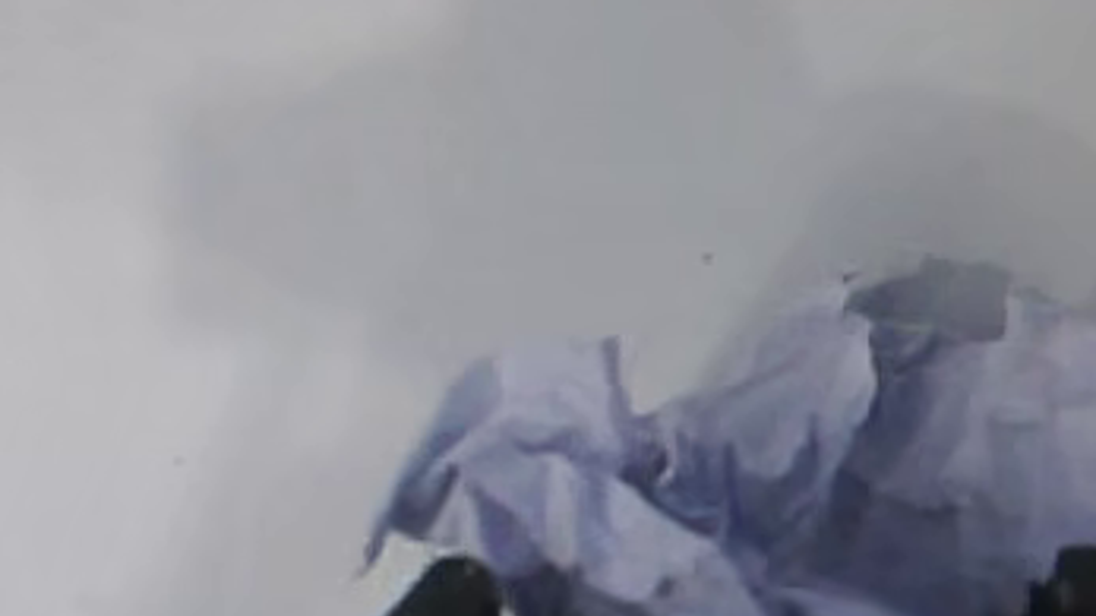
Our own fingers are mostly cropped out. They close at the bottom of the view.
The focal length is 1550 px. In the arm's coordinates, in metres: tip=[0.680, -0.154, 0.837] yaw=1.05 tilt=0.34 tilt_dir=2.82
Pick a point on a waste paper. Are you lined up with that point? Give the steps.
Waste paper: at (876, 604)
Going straight down, the gripper lands at: (759, 601)
Gap right in the picture: about 0.008 m
Gap up in the picture: about 0.002 m
Picture right, in the arm's axes = (cos(yaw), sin(yaw)) = (cos(1.05), sin(1.05)) = (0.498, 0.867)
Picture up, in the arm's axes = (-sin(yaw), cos(yaw)) = (-0.867, 0.498)
Move = gap right * picture right + gap up * picture up = 0.008 * (0.498, 0.867) + 0.002 * (-0.867, 0.498) = (0.002, 0.008) m
New position = tip + move = (0.680, -0.154) + (0.002, 0.008) = (0.682, -0.146) m
Length of the move = sqrt(0.002^2 + 0.008^2) = 0.008 m
Lined up (within 0.02 m)? 0.008 < 0.02, so yes
